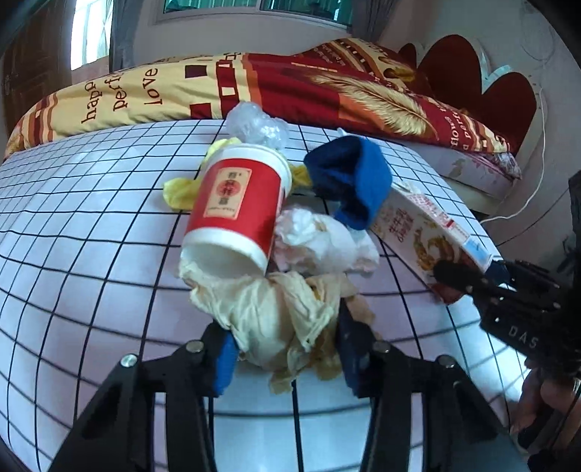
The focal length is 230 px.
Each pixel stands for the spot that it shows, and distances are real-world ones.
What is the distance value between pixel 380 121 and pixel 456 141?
276 millimetres

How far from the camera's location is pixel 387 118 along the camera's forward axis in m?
0.426

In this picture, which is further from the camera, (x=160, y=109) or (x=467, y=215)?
(x=160, y=109)

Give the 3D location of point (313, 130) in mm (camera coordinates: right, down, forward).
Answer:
(43, -194, 385)

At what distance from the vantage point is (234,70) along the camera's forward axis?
356mm

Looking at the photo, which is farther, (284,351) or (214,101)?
(214,101)

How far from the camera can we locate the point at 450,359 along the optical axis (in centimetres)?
6.1

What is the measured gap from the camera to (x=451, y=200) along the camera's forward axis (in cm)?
29.7

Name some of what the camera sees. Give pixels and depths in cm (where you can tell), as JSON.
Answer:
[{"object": "crumpled beige paper wad", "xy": [271, 316], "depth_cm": 9.3}, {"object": "grid-pattern tablecloth", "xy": [88, 259]}, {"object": "red paper cup", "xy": [237, 203], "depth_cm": 12.2}, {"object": "white crumpled tissue", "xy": [324, 244], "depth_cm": 13.5}, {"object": "blue sock", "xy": [353, 177]}, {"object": "clear plastic ball", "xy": [256, 127]}]

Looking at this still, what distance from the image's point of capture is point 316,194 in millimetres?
233

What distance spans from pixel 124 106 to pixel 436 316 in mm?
607

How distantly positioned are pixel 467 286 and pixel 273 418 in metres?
0.146

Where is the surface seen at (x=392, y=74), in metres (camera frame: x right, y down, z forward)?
(0.567, -0.902, 0.940)

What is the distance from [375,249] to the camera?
164 mm

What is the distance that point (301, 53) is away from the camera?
1.251 m

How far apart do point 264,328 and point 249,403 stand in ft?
0.167

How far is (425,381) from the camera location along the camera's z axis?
0.191 ft

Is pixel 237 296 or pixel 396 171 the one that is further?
pixel 396 171
